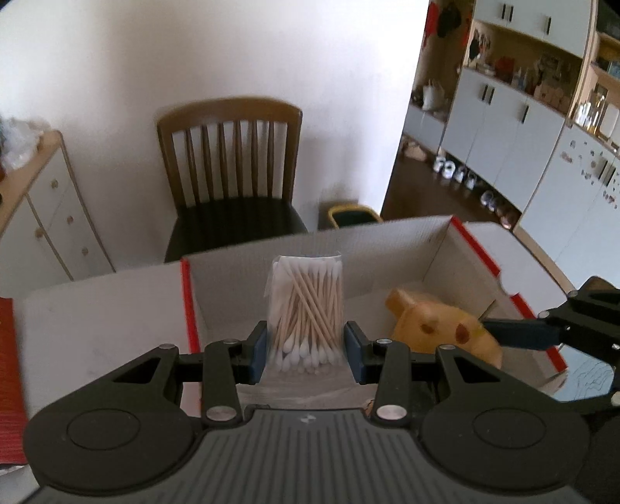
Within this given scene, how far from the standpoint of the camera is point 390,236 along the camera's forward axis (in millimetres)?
272

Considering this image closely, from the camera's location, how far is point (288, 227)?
3.002 feet

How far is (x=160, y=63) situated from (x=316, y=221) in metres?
0.915

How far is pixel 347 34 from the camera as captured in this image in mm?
733

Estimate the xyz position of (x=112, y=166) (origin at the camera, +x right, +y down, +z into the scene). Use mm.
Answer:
(-640, -298, 765)

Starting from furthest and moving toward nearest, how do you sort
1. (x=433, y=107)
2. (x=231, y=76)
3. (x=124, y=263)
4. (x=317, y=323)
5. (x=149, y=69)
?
(x=433, y=107)
(x=124, y=263)
(x=231, y=76)
(x=149, y=69)
(x=317, y=323)

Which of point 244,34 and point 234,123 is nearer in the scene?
point 244,34

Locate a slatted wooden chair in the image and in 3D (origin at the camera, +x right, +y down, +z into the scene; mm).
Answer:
[232,170], at (-254, -298, 941)

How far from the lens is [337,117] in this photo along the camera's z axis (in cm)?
96.0

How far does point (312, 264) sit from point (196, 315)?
95 mm

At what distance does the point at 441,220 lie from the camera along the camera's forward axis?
28.3 centimetres

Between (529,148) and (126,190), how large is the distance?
2.283 meters

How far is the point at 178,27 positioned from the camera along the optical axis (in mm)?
556

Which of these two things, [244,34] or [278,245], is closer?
[278,245]

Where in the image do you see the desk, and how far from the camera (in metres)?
[97, 310], 0.277 metres

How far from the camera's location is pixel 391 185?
2.046 m

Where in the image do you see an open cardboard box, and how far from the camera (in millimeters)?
[387,240], 276 millimeters

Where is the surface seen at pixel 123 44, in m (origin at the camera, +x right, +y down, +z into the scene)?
(-0.514, -0.597, 0.516)

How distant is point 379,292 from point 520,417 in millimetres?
291

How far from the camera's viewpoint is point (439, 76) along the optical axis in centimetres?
218.4
